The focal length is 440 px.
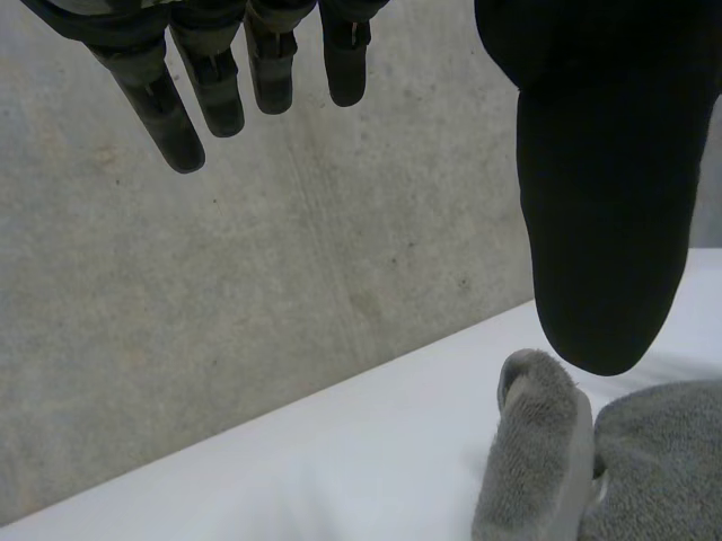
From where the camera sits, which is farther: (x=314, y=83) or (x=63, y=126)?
(x=314, y=83)

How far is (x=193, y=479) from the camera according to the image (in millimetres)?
531

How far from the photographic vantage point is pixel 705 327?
55.9 centimetres

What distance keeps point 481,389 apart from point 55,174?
60.3 centimetres

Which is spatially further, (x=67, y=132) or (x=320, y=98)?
(x=320, y=98)

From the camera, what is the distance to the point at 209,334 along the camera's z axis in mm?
625

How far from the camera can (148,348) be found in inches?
23.59

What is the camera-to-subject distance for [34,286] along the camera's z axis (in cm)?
55.2

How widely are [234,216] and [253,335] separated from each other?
0.568 ft

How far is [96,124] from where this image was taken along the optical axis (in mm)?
564

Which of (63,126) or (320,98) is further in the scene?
(320,98)

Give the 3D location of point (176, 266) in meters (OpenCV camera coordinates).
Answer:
(-0.255, -0.011, 0.606)

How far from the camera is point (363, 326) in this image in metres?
0.70

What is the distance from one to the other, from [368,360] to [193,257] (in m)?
0.31

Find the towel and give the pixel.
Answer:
(537, 451)

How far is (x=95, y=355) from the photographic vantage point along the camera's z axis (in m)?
0.58

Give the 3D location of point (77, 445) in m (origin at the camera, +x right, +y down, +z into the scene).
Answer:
(-0.374, 0.226, 0.576)

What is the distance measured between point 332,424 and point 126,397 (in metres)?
0.28
